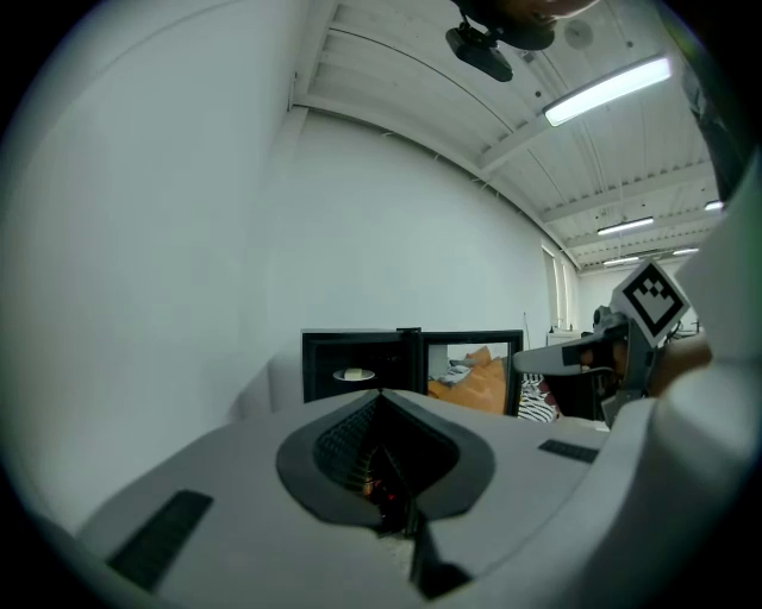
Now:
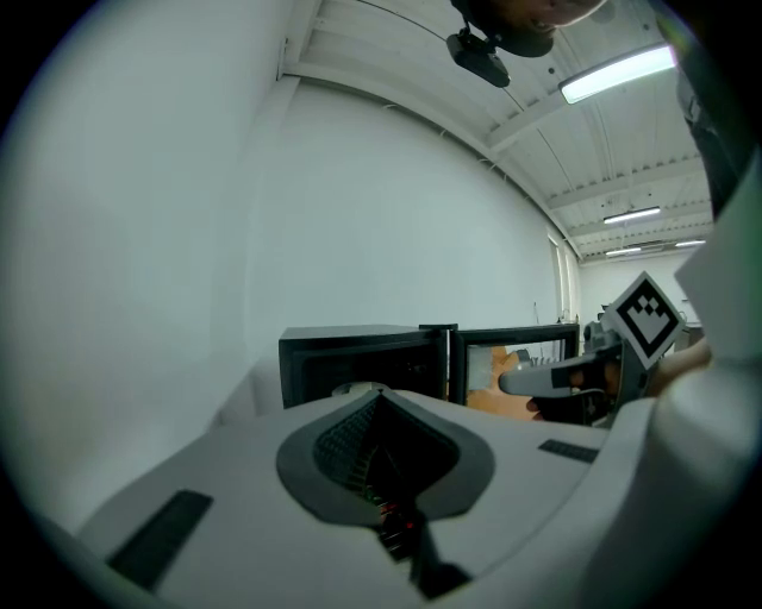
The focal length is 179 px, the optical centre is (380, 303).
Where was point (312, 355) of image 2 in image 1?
[324, 344]
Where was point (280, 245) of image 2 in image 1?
[295, 265]
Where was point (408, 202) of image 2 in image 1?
[402, 226]
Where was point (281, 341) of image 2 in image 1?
[305, 335]
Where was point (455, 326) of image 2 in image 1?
[420, 330]
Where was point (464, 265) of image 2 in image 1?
[453, 279]
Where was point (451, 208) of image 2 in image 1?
[442, 229]
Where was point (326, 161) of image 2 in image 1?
[333, 192]
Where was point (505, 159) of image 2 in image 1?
[497, 178]
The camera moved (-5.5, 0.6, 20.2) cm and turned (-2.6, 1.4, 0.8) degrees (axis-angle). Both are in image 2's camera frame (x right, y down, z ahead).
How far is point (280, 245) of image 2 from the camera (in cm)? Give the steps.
Match in image 1: (295, 265)
Lens distortion: too large to triangulate
Estimated depth ≈ 73.5 cm
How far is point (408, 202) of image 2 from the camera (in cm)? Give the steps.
Match in image 1: (402, 226)
Lens distortion: too large to triangulate
Estimated depth ≈ 107.1 cm
